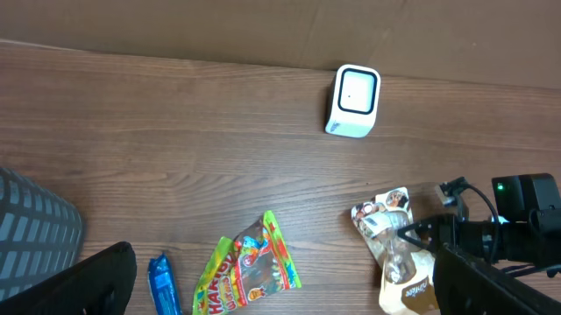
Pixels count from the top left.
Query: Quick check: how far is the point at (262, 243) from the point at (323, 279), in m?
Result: 0.140 m
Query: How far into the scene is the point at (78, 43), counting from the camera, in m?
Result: 0.571 m
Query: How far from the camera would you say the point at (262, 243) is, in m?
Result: 0.457 m
